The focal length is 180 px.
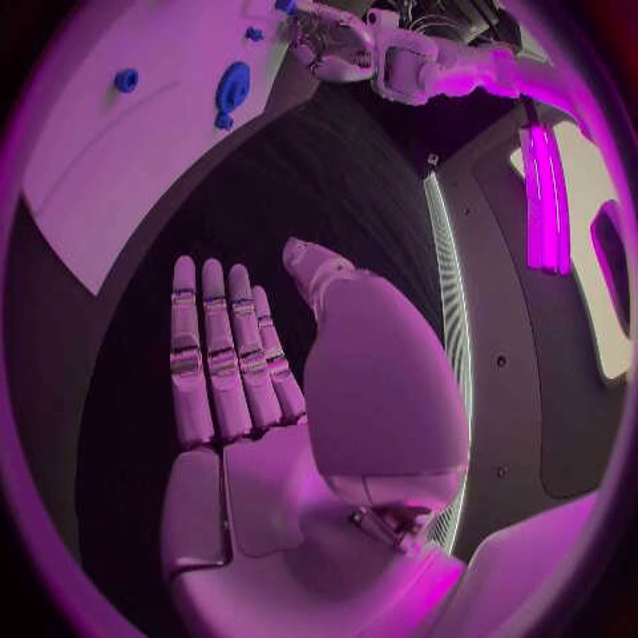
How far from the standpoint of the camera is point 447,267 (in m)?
1.476

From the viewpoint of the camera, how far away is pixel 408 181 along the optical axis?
1711 mm

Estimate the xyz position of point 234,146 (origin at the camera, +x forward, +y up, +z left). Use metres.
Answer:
(0.271, 0.270, 0.156)

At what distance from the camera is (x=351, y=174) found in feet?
3.624

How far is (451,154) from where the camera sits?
1690 mm

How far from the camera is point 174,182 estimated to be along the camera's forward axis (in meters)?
0.168

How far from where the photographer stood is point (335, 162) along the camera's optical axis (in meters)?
1.047

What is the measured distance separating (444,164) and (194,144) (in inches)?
120.36

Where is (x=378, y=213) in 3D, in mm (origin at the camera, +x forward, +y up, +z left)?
(1162, 607, -462)

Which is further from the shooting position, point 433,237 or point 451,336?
point 433,237

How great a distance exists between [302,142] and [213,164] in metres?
0.964

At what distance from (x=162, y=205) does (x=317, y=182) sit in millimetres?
913

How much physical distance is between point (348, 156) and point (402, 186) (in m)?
0.758

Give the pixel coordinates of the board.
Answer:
(120, 161)

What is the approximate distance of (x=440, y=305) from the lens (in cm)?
138.4

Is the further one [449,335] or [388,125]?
[388,125]

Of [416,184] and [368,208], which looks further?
[416,184]

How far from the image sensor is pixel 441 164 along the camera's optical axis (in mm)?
1847
